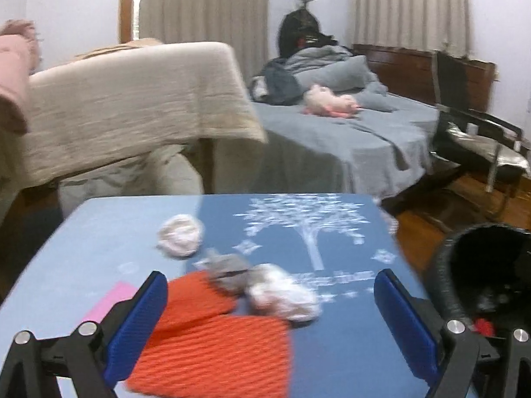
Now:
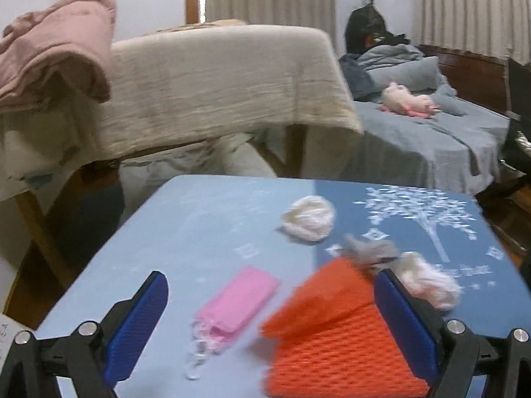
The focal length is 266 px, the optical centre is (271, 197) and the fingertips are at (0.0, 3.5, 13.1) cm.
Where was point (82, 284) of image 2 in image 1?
[8, 305]
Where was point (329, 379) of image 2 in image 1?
[171, 379]
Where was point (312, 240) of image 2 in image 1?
[182, 255]
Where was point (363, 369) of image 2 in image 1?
[202, 373]
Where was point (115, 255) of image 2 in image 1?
[32, 278]
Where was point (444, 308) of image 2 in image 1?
[298, 320]
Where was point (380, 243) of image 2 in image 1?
[227, 258]
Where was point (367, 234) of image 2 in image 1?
[239, 246]
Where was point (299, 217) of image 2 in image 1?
[169, 235]
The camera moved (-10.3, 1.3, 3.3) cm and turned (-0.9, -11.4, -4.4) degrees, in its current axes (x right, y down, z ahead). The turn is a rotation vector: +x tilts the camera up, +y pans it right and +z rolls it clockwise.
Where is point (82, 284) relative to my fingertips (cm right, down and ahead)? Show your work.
In image 1: (8, 305)
Lens distortion: too large to triangulate
Estimated depth ≈ 25.0 cm
Right of the camera ≈ -23.0 cm
Down from the camera ≈ 10.6 cm
From the fingertips = (right, down, depth) - fingertips = (-23.0, 10.6, 25.0) - (0.0, 3.5, 13.1) = (-23.0, 7.1, 11.9) cm
If I closed now, would that point be between the fingertips? no
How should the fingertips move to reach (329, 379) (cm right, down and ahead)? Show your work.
In image 1: (171, 379)
Lens distortion: too large to triangulate
Estimated depth ≈ 15.8 cm
Right of the camera ≈ 4.3 cm
Down from the camera ≈ 13.3 cm
From the fingertips = (right, down, depth) - fingertips = (4.3, 13.3, 15.8) - (0.0, 3.5, 13.1) = (4.3, 9.8, 2.7) cm
If I closed now, would that point be between the fingertips? no
